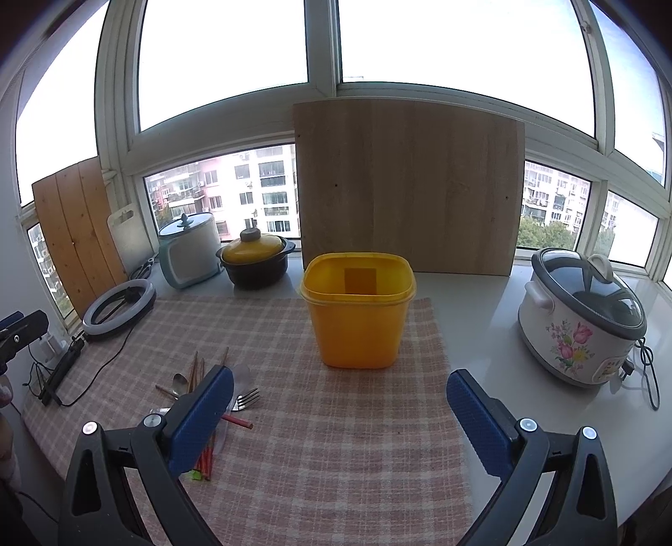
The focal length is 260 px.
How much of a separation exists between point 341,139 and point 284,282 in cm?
35.4

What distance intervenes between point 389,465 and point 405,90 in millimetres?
739

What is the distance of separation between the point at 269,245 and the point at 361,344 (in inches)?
13.47

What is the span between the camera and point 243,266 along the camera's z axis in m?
0.53

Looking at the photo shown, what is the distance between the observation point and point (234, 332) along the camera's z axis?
1.503 ft

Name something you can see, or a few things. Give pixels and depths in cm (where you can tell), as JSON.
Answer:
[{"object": "flowered cooker", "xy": [581, 315]}, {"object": "yellow bin", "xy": [357, 308], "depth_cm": 30.0}, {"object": "large board", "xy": [407, 185], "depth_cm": 52.5}, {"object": "white counter", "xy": [478, 319], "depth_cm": 45.7}]

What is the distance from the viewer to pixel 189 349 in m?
0.42

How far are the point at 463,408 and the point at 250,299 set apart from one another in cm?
51.8

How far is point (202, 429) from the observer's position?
0.08 metres

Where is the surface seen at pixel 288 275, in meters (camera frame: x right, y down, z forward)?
(-0.122, -0.039, 0.625)

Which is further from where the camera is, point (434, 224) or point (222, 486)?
point (434, 224)

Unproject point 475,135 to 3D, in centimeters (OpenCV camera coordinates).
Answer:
(30.9, -35.3, 44.6)

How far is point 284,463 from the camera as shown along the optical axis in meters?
0.26

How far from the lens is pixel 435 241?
57.6cm

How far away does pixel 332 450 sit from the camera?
27.2 cm

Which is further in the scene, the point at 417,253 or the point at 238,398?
the point at 417,253

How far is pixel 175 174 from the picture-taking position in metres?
0.66

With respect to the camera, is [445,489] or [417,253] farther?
[417,253]
